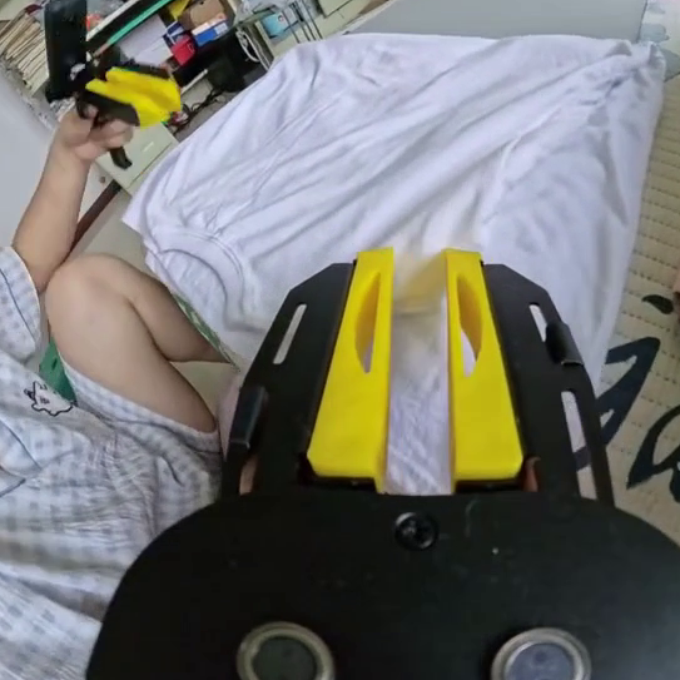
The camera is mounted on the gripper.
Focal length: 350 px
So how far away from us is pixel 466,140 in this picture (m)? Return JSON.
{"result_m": 0.221}

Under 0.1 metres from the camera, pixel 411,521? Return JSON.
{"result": true}

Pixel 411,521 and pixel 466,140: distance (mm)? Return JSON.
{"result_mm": 256}

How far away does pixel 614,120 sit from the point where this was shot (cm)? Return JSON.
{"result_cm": 17.3}

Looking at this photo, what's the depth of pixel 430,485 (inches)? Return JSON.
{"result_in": 7.2}

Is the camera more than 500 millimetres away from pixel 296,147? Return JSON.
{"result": false}

